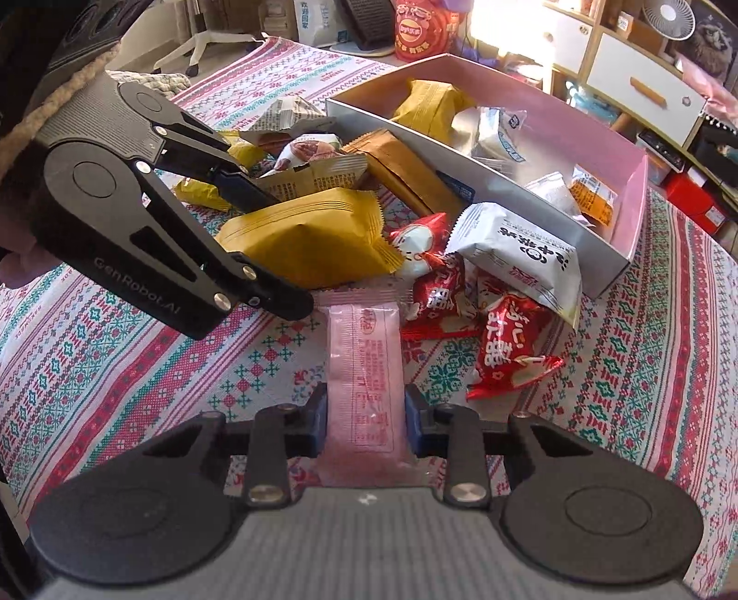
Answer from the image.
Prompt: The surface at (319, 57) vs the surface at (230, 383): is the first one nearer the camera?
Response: No

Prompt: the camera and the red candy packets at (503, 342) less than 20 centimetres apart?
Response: Yes

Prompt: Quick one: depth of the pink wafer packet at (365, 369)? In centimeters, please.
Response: ~13.3 centimetres

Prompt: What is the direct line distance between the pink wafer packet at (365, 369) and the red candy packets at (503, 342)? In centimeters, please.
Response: ~6.8 centimetres

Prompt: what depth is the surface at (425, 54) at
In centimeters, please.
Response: ~101.8 centimetres

